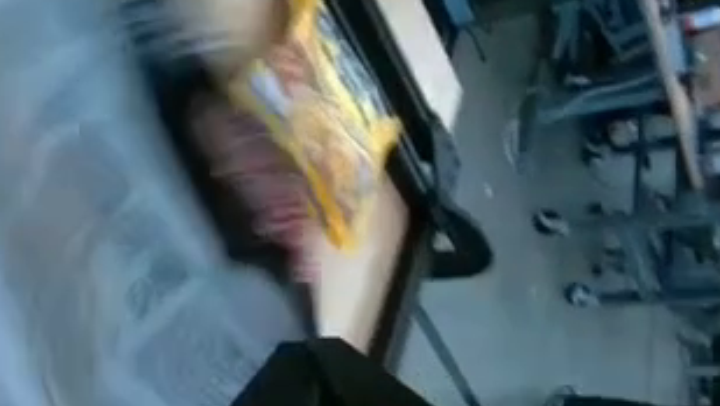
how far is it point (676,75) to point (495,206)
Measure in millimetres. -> 844
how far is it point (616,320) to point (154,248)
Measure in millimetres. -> 4628
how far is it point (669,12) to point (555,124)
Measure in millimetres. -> 979
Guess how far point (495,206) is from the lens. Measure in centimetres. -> 319.6
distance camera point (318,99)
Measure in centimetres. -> 45.8
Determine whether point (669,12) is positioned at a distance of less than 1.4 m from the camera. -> No
